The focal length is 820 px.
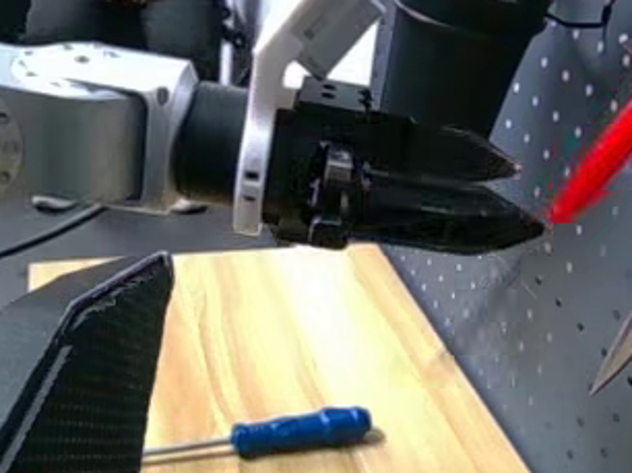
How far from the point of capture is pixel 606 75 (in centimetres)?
41.0

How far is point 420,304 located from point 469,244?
1.170 feet

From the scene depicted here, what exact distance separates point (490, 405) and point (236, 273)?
237 mm

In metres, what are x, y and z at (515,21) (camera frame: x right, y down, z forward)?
(0.094, -0.101, 0.375)

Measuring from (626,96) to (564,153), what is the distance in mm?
65

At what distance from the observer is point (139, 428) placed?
92mm

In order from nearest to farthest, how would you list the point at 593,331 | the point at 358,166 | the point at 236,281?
the point at 358,166, the point at 593,331, the point at 236,281

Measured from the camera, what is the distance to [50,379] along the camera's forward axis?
0.072 m

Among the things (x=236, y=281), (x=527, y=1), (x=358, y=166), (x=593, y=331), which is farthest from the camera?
(x=236, y=281)

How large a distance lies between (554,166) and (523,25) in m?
0.113

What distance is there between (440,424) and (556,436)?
0.256 feet

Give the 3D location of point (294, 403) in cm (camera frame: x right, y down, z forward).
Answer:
(-1.3, 10.9, 54.2)

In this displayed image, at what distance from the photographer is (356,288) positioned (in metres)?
0.681

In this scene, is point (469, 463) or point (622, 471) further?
point (469, 463)

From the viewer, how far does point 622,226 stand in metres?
0.408

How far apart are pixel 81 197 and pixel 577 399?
30.4 cm

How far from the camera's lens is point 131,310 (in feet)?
0.293

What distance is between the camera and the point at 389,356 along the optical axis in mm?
598

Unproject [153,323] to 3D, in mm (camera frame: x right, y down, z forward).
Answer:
(-19, 10, 98)

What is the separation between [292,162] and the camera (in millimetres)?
311

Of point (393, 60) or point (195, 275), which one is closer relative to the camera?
point (393, 60)

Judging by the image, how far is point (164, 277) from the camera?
102 mm

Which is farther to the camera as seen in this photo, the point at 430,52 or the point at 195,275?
the point at 195,275
